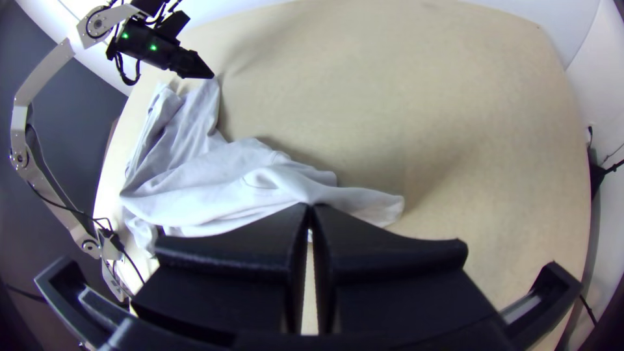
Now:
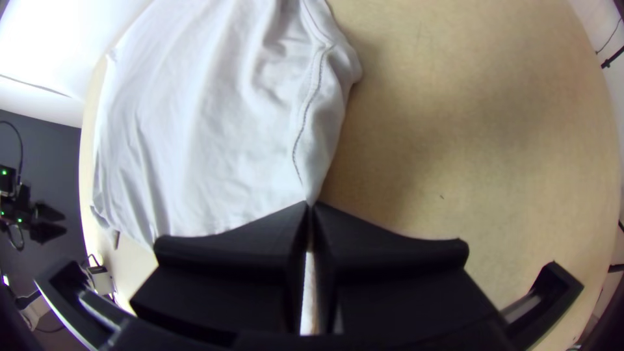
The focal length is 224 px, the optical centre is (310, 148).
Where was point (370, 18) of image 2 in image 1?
[447, 128]
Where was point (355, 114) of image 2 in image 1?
[423, 191]
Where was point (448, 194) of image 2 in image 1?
hidden
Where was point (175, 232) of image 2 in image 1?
hidden
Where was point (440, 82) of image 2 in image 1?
[475, 184]
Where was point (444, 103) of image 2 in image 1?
[473, 197]
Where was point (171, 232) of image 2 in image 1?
hidden
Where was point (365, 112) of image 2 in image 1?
[429, 192]
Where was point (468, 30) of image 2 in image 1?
[501, 152]
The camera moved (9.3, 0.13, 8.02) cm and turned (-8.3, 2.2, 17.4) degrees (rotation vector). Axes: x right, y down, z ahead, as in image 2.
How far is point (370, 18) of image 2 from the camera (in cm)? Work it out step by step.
Match in image 1: (447, 128)
Lens distortion: too large to triangulate
Depth ~ 16.4 cm
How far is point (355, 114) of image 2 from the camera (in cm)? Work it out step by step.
Match in image 1: (423, 191)
Lens distortion: too large to triangulate
Depth ~ 16.1 cm
